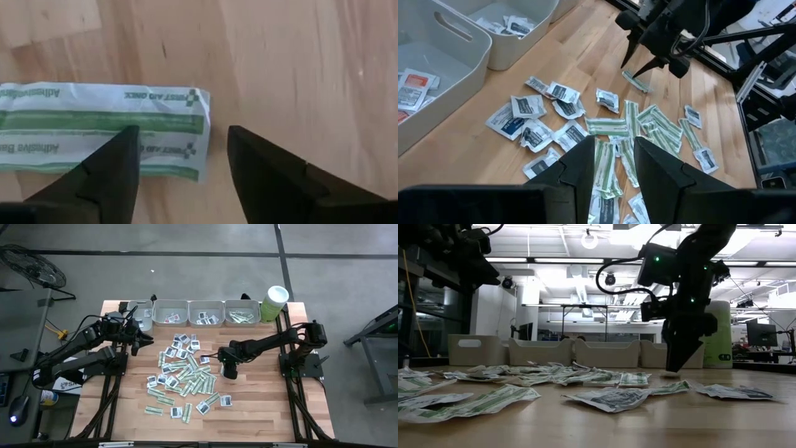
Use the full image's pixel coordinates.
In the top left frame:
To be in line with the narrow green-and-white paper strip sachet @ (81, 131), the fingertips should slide 3.9 centimeters left.
